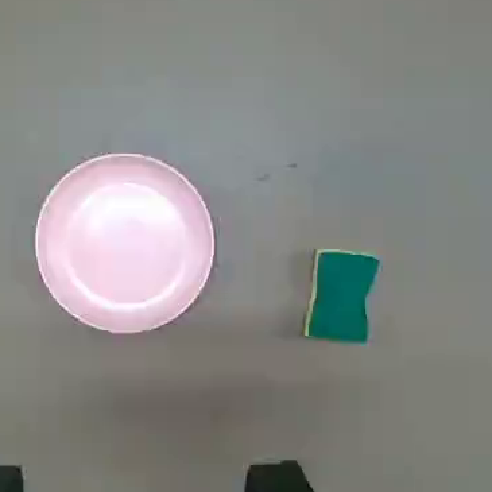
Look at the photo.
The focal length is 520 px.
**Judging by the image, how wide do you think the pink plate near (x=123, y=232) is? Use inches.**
roughly 7.8in

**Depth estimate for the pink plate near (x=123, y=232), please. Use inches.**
roughly 23.4in

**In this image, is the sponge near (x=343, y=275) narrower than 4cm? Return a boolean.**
false

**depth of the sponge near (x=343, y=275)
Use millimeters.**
roughly 588mm

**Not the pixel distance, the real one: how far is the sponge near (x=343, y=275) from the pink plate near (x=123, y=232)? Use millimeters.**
roughly 253mm

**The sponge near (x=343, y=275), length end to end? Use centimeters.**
roughly 10.3cm

